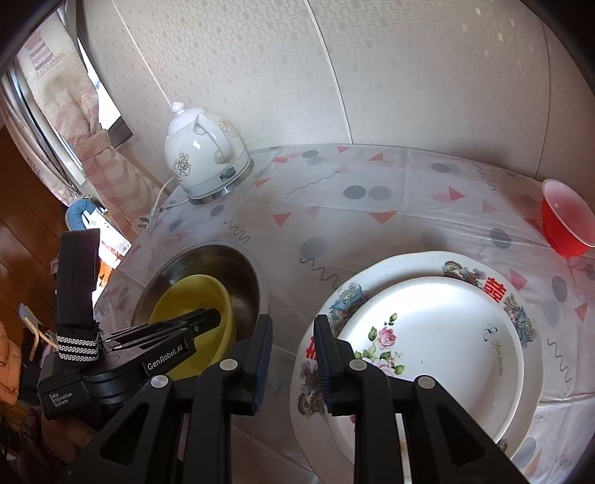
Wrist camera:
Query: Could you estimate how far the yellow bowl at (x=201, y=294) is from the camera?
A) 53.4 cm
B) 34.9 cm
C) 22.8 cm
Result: C)
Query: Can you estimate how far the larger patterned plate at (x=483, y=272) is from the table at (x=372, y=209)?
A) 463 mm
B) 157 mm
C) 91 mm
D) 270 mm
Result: B)
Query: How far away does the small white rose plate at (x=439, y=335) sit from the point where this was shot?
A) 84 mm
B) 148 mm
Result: B)
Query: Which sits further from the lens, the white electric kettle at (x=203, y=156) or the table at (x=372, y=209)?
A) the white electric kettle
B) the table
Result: A)
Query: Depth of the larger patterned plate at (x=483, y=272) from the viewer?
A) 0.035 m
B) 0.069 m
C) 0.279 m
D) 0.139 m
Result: D)
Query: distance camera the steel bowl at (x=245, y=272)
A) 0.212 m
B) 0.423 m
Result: A)
